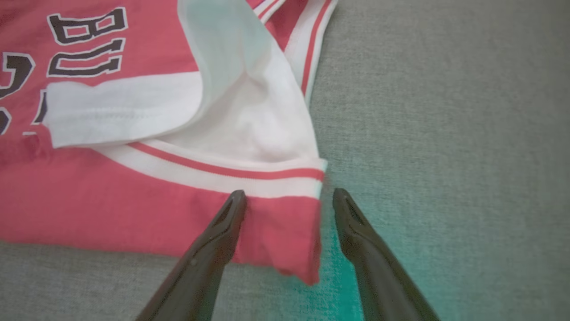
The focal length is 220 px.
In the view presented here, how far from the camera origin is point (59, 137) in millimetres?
102

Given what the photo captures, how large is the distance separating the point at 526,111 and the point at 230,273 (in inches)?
7.56

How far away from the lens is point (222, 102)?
11.1 cm

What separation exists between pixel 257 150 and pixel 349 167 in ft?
0.160

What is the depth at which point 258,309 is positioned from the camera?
10.1 centimetres

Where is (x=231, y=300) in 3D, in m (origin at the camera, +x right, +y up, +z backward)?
(-0.025, -0.057, -0.102)

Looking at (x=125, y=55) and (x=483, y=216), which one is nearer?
(x=483, y=216)

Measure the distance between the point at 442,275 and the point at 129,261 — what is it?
0.152 metres

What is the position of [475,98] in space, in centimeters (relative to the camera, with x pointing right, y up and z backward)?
(11.3, 4.8, -12.7)

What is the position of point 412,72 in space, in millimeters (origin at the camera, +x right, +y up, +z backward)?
(78, 65, -133)

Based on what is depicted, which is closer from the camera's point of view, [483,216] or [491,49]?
[483,216]

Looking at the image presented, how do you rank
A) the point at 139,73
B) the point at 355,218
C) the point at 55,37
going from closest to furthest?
the point at 355,218
the point at 139,73
the point at 55,37

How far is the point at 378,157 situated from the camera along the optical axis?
11.7 cm

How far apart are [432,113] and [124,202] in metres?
0.172

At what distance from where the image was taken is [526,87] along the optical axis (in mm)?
129

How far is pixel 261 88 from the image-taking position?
11.3cm

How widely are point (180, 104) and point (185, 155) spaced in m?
0.027

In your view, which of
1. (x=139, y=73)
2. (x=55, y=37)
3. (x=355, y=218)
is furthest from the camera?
(x=55, y=37)

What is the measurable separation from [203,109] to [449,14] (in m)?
0.183

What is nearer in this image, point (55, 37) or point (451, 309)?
point (451, 309)

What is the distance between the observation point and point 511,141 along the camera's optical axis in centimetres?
11.8

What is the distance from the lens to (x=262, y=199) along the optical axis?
0.332 ft

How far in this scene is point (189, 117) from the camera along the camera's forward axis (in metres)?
0.108
